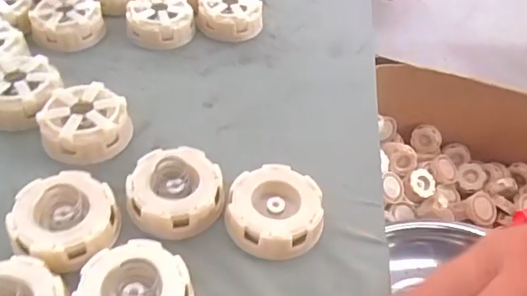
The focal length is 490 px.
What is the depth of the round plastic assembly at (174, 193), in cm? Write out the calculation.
Edges: (125, 192), (224, 193)
True size ≈ 6.4 cm
Size in pixels = √((224 − 125)² + (193 − 192)²) = 99 px
Distance = focal length × true size / size in pixels = 490 × 6.4 / 99 = 31.7 cm
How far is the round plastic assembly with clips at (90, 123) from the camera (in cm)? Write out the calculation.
Edges: (37, 122), (132, 122)
True size ≈ 6.8 cm
Size in pixels = 132 − 37 = 95 px
Distance = focal length × true size / size in pixels = 490 × 6.8 / 95 = 35.1 cm
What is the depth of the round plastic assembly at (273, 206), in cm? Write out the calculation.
Edges: (224, 212), (323, 212)
True size ≈ 6.5 cm
Size in pixels = 323 − 224 = 99 px
Distance = focal length × true size / size in pixels = 490 × 6.5 / 99 = 32.2 cm
